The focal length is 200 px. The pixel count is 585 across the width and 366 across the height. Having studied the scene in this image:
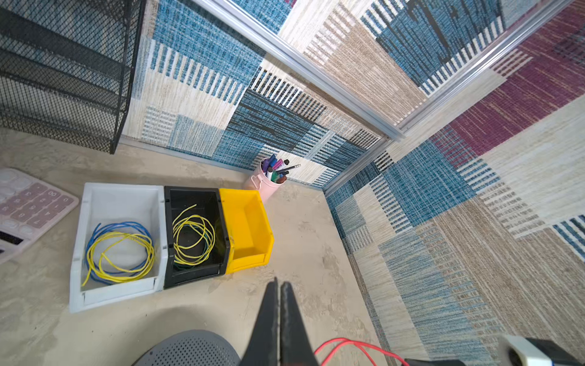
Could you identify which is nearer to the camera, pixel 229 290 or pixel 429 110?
pixel 229 290

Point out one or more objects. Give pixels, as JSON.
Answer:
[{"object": "calculator", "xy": [28, 206]}]

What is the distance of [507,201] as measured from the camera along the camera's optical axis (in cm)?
51.9

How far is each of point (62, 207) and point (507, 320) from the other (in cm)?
97.5

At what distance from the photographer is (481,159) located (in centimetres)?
57.3

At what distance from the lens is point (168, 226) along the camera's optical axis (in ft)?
1.287

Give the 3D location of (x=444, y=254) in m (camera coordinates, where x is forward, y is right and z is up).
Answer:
(0.604, 0.482, -0.215)

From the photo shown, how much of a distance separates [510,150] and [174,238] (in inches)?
33.27

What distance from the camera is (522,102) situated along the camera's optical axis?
52.9 centimetres

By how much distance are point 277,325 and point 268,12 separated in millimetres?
496

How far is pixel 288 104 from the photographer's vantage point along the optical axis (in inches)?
23.55

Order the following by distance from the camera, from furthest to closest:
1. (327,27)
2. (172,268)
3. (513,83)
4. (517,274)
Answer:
(513,83), (517,274), (327,27), (172,268)

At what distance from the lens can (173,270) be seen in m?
0.405

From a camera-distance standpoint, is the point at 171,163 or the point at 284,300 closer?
the point at 284,300

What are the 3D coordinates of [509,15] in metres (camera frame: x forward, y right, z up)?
(0.520, 0.582, 0.381)

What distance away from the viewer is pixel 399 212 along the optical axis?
0.725m

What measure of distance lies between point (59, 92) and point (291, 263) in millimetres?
656

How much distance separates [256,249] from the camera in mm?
560
